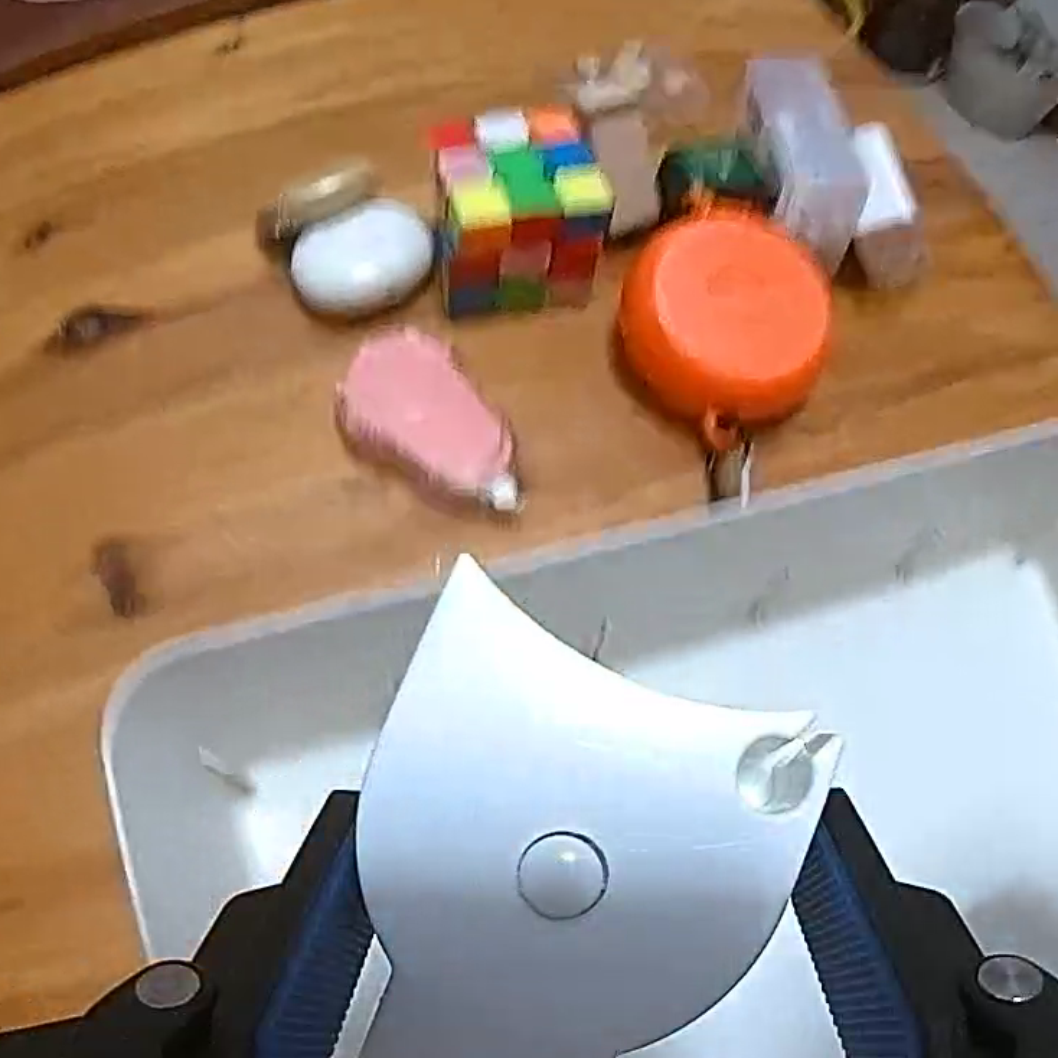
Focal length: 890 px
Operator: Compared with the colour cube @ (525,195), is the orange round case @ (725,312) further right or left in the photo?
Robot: Right
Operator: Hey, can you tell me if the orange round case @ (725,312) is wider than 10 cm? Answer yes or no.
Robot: No
